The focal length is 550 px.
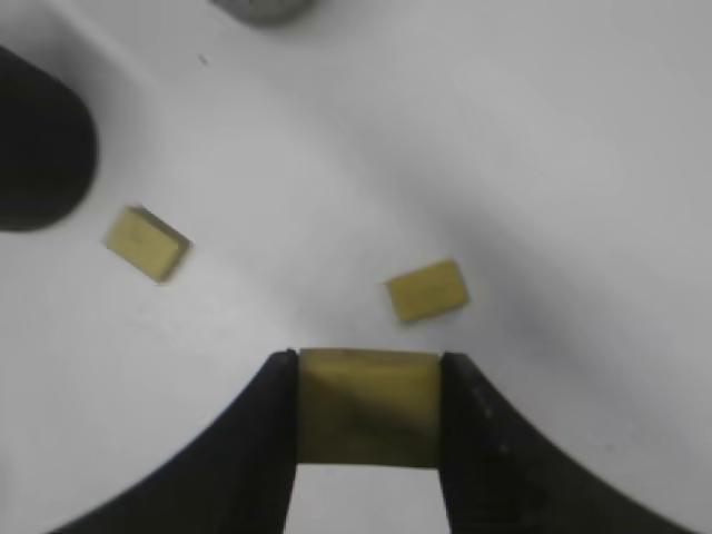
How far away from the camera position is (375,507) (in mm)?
254

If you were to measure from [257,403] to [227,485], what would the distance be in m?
0.023

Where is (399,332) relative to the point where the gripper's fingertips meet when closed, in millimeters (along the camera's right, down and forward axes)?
(18, 9, 135)

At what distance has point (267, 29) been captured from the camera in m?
0.260

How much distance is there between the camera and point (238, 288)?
0.259 metres

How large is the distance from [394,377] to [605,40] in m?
0.217

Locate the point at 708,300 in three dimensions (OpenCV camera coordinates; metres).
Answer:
(0.160, 0.025, 0.251)

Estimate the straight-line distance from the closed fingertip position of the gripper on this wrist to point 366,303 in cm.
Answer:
13.6

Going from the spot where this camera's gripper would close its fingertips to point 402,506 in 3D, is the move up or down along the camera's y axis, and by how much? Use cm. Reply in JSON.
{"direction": "down", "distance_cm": 8.8}

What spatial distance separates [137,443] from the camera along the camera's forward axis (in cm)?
25.9

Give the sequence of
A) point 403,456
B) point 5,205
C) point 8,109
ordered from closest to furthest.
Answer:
1. point 403,456
2. point 8,109
3. point 5,205

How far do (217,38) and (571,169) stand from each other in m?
0.177

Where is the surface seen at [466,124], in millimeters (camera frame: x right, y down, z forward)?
(52, -57, 256)

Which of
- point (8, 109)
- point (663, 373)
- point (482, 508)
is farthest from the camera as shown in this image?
point (663, 373)

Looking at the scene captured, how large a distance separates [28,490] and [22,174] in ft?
0.493

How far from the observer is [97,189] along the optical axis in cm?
26.2

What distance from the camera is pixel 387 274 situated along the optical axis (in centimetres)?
25.6

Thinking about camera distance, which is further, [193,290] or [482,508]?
[193,290]

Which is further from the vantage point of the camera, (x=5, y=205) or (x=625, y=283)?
(x=625, y=283)

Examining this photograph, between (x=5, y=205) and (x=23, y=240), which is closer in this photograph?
(x=5, y=205)

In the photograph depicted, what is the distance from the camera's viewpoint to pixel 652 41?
25.4cm

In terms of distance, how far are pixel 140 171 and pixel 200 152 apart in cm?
3.0

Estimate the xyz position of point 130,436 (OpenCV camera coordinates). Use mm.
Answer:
(-106, 90, 259)

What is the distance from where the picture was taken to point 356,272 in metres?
0.257

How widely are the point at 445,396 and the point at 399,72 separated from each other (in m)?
0.186

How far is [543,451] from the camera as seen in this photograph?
80 millimetres

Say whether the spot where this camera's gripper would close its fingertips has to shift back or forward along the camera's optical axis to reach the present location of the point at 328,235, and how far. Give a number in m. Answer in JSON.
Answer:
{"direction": "forward", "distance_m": 0.137}
